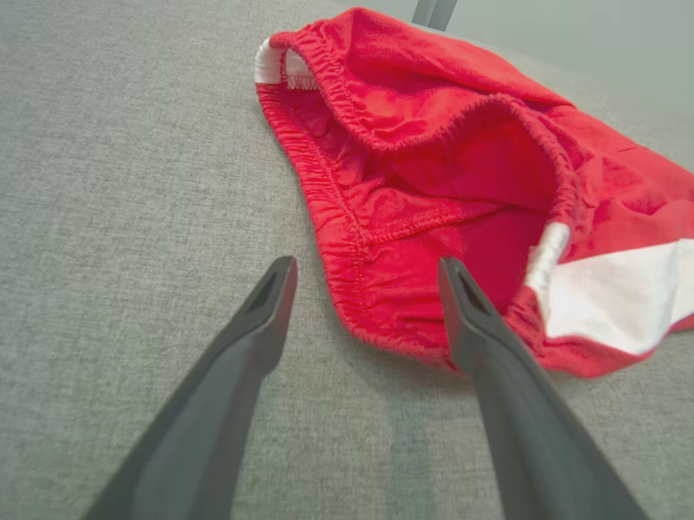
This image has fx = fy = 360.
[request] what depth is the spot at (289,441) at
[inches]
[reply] Around 4.0 in.
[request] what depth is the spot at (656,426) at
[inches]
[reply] Around 5.0 in.
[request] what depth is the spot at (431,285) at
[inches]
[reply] Around 5.2 in.
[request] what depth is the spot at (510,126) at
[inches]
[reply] Around 5.2 in.
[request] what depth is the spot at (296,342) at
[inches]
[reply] Around 4.5 in.
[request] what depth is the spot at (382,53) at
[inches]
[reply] Around 6.6 in.
